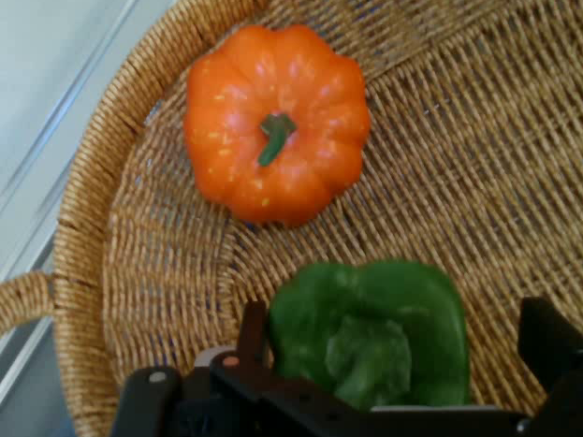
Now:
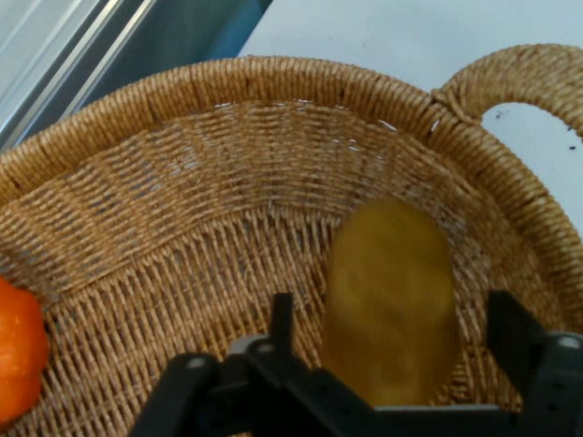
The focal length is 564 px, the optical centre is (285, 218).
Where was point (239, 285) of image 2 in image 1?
[569, 61]
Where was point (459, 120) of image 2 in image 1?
out of view
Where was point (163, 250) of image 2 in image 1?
[470, 30]
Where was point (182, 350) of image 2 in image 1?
[507, 131]
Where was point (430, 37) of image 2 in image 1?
out of view
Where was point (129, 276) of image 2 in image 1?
[432, 61]
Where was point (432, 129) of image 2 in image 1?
out of view
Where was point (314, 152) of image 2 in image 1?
out of view
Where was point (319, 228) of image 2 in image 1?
out of view
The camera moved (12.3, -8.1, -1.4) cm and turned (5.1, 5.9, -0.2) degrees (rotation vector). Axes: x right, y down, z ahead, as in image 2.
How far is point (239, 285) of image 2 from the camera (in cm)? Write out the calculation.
In image 1: (569, 61)
Lens distortion: small
Without the rotation = (569, 61) rotated by (-5.1, -5.9, 0.2) degrees = (495, 120)
Shift in x = 495 - 239 = 256 px
Pixels from centre = 495 - 285 = 210 px
Depth = (focal length * move right - pixels from centre * move ahead) / shift = (564 * 12.3 - 210 * (-1.4)) / 256 = (6937.2 - (-294)) / 256 = 7231.2 / 256 = 28.2 cm
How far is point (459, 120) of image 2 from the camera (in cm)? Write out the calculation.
In image 1: out of view, so can't triangulate
Depth by eye ≈ 22.3 cm
